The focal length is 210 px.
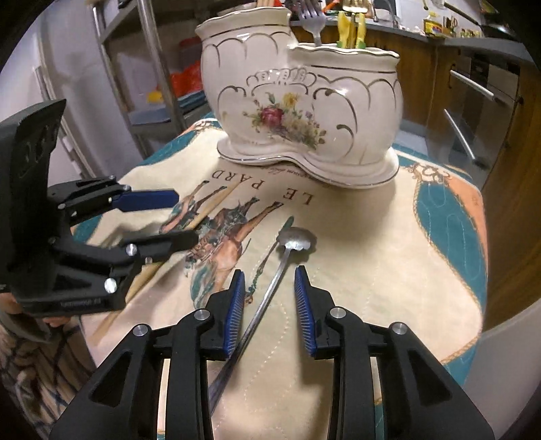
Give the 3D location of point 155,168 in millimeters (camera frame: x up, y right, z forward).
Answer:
(74, -156, 244)

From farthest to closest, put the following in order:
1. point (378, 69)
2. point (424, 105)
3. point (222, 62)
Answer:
point (424, 105) → point (222, 62) → point (378, 69)

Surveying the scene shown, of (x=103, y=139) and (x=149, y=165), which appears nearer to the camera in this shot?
(x=149, y=165)

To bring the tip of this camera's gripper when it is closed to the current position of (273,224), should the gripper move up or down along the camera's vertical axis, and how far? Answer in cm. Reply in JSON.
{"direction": "up", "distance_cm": 3.6}

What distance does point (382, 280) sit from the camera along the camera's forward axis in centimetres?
11.8

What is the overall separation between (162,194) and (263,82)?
121 mm

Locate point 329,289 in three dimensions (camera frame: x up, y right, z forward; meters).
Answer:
(-0.040, 0.036, 0.121)

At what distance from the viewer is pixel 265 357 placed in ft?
0.323

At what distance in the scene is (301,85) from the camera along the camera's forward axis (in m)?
0.114

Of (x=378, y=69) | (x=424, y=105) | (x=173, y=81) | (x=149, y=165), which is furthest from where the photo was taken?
(x=424, y=105)

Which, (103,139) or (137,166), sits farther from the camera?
(103,139)

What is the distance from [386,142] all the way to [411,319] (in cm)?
12.1

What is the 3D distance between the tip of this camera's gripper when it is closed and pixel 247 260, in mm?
24

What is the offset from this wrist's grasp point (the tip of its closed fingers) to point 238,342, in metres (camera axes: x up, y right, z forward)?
(-0.032, -0.020, -0.023)

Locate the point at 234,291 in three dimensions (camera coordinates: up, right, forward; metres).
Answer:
(-0.031, -0.017, 0.093)

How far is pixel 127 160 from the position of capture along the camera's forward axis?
27.46 inches

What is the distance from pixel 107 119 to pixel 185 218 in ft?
2.513

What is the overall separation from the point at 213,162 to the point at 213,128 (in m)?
0.093

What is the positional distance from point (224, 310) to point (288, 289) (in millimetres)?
55

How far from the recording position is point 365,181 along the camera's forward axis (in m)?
0.145

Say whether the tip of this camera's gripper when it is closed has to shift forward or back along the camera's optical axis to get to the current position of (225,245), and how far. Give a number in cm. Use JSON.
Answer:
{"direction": "forward", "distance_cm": 2.2}

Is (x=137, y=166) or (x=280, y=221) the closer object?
(x=280, y=221)

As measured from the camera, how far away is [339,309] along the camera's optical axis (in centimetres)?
7.9

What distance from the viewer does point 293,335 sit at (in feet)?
0.345

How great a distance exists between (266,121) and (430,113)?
1559 millimetres

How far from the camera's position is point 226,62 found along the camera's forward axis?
116 mm

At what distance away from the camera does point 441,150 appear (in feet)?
2.458
